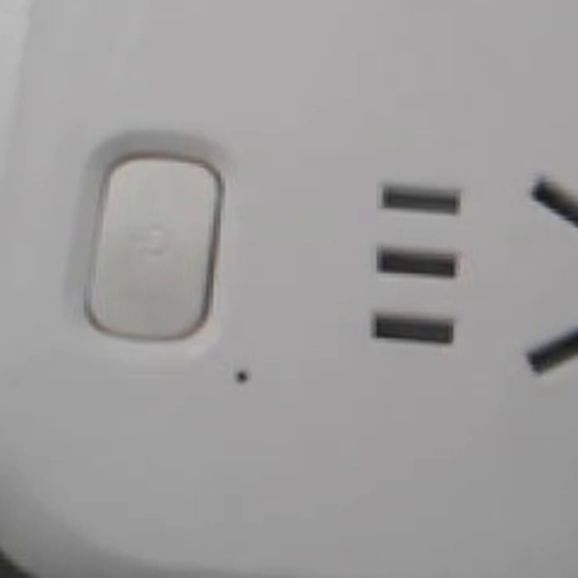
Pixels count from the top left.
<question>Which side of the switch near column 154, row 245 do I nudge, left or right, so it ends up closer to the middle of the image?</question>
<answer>left</answer>
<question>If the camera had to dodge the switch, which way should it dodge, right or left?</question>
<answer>right</answer>
